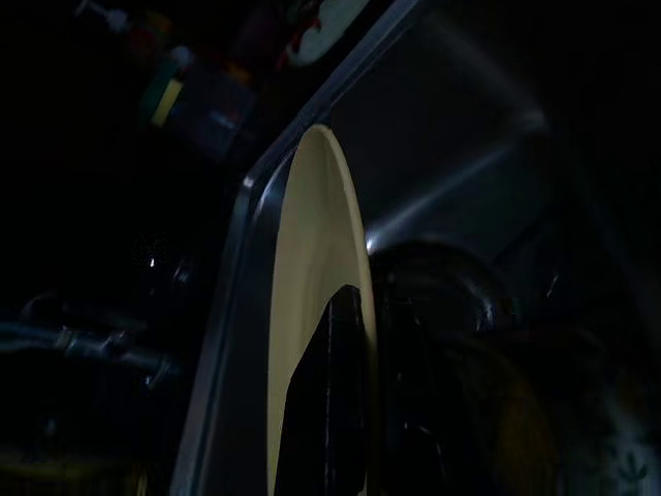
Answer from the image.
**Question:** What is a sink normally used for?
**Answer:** It is used for washing things such as dishes and hands.

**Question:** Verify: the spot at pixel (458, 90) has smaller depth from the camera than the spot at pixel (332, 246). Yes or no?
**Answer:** No

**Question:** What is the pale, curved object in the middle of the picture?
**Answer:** It looks like a plate standing on its edge.

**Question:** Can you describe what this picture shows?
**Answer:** It is a very dark view of a metal sink area, with a pale, round-edged dish standing on its side and dim, hard-to-see objects around it.

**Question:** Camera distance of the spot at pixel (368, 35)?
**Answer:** Around 42.3 centimeters.

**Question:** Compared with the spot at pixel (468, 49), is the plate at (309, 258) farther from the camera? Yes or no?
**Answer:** No

